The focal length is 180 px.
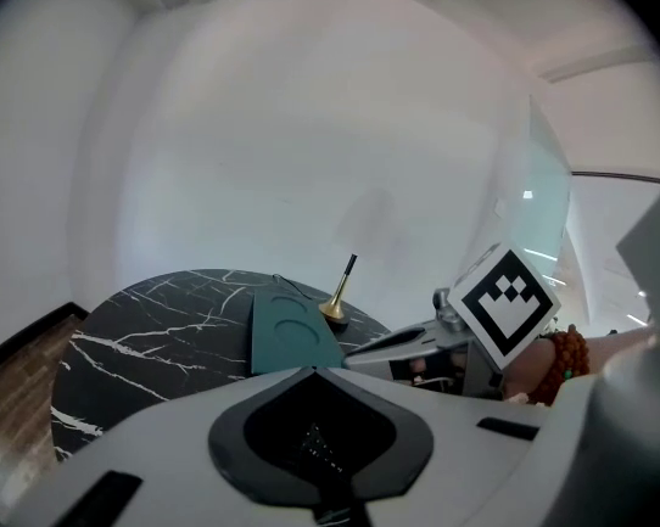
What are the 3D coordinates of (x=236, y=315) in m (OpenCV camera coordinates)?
(-0.211, 0.118, 0.374)

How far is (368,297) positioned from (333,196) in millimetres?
457

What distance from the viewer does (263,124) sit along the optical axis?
581 millimetres

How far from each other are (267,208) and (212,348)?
1.763 feet

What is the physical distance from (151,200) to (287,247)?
0.64 m

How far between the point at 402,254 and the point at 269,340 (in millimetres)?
699

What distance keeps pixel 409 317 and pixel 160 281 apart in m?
1.02

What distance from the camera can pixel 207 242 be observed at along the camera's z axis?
0.64 metres

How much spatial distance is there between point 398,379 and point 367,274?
0.66 metres

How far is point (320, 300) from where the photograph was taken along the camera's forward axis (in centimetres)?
65.4

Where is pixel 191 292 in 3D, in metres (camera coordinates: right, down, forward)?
(-0.341, 0.068, 0.378)

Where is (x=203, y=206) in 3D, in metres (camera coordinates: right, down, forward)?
(-0.485, -0.233, 0.610)

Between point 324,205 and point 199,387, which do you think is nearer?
point 199,387

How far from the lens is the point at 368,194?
438mm

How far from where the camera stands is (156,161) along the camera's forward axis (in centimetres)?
52.3

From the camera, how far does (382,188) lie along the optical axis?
712mm

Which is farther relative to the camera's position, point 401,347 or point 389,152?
point 389,152

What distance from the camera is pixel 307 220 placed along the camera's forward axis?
0.69 metres

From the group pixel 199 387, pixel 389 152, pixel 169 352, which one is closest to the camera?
pixel 199 387

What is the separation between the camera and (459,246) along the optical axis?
0.84 m

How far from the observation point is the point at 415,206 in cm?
75.2

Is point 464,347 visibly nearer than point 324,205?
Yes

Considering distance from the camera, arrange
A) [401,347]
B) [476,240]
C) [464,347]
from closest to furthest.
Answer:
[464,347]
[401,347]
[476,240]
